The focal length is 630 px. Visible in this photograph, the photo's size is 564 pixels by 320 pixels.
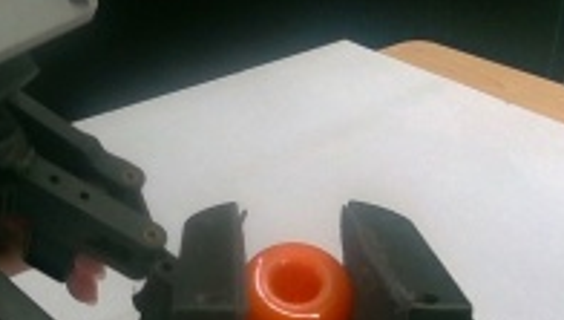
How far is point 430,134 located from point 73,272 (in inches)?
12.35

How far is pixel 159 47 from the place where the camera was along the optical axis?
78.4 cm

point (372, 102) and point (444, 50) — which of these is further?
point (444, 50)

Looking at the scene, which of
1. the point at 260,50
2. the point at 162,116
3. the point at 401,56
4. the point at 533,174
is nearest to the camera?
the point at 533,174

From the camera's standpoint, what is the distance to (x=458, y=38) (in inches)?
53.42

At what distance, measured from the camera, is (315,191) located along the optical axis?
39.9 centimetres

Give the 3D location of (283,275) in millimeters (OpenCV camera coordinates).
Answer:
(0, 18, 94)

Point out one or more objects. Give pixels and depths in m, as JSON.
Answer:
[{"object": "small orange bottle", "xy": [297, 309], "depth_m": 0.091}]

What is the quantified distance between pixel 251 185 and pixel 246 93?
149 millimetres

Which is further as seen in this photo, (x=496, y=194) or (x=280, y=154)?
(x=280, y=154)

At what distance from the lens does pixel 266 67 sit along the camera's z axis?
58.4 centimetres

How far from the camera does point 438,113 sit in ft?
1.595

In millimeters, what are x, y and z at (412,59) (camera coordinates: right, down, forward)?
(126, -96, 633)

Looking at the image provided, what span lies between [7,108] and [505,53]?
133.0 centimetres

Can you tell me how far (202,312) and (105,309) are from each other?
0.260 m

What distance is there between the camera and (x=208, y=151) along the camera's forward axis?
0.454 m

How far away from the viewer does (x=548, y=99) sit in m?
0.532

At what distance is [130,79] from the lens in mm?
697
